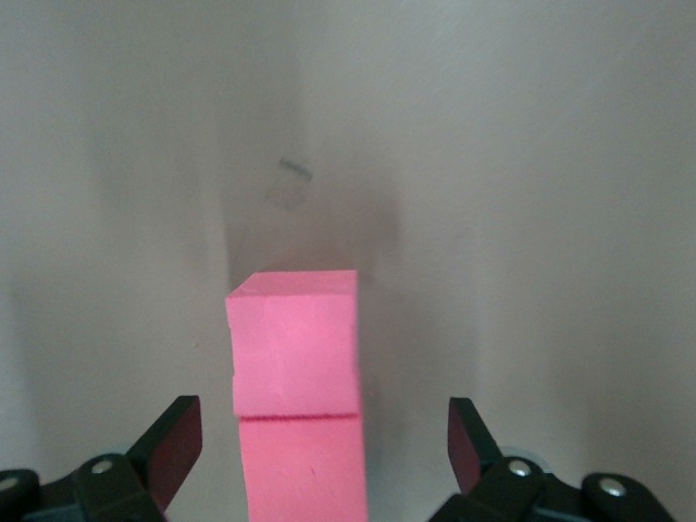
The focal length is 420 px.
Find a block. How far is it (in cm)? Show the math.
Pixel: (294, 320)
Edges: (233, 346), (356, 342)
Apparent size = sqrt((356 - 233)**2 + (346 - 342)**2) = 123 px
Physical size ~ 5.0 cm
Distance from the camera = focal length * physical size / apparent size = 420 * 5.0 / 123 = 17.1 cm
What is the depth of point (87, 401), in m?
0.26
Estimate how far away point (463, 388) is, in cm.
25.5
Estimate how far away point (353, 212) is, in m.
0.24
